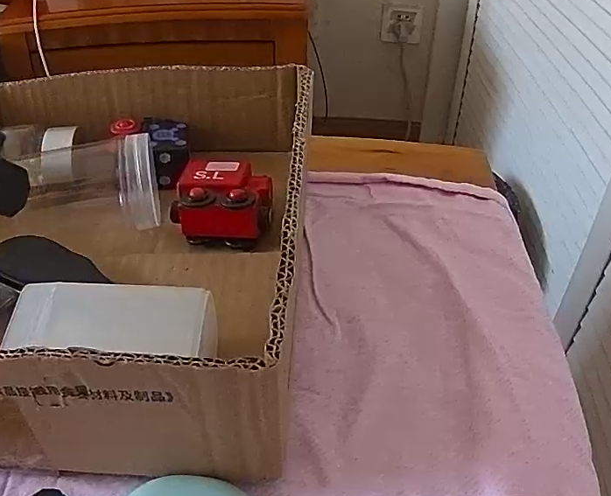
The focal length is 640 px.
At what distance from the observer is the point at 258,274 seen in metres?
0.32

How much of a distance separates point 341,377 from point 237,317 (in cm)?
5.7

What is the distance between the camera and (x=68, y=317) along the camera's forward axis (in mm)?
250

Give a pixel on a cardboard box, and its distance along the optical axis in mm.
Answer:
(27, 406), 220 mm

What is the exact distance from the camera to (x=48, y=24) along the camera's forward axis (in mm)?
877

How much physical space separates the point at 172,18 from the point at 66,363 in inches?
30.80

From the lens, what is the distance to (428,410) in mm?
289

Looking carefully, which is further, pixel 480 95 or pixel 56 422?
pixel 480 95

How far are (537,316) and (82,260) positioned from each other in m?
0.24

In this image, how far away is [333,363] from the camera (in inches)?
12.24

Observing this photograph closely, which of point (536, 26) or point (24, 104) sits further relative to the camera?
point (536, 26)

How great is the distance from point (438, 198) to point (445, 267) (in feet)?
0.23

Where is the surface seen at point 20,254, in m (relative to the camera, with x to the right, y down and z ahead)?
(-0.143, 0.000, 0.308)

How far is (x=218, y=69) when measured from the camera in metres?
0.40

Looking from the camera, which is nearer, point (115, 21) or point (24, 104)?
point (24, 104)

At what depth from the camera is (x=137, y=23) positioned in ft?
2.92

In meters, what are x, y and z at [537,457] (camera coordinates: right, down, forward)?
(0.104, 0.090, 0.266)

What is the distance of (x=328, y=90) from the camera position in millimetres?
1409
